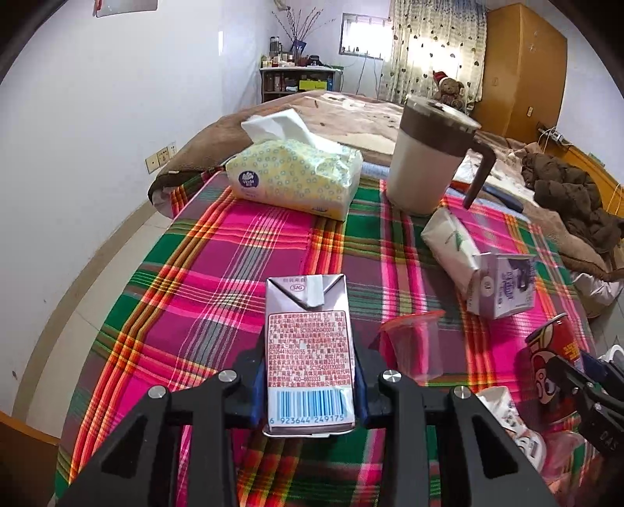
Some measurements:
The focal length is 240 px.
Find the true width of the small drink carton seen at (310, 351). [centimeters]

Approx. 3.4 centimeters.

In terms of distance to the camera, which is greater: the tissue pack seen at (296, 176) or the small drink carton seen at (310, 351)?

The tissue pack.

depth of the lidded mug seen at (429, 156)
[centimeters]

Approx. 20.2 centimeters.

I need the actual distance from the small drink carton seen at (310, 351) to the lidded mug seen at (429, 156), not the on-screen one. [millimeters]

Approx. 222 millimeters.

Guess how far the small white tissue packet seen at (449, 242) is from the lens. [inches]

Approx. 7.1 inches.

